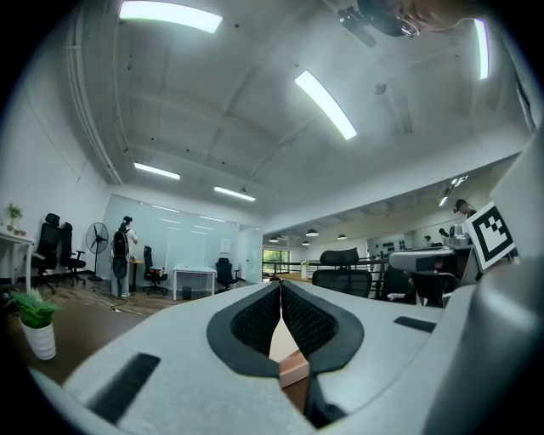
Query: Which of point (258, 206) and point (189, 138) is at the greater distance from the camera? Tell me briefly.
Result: Looks like point (258, 206).
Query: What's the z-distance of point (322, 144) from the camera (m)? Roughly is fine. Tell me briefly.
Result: Looks like 2.8 m.
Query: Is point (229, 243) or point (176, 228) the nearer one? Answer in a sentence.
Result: Point (176, 228) is the nearer one.
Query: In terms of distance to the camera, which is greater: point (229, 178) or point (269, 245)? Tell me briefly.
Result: point (269, 245)
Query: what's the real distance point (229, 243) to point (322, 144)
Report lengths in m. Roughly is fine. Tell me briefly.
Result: Straight line: 4.1 m.
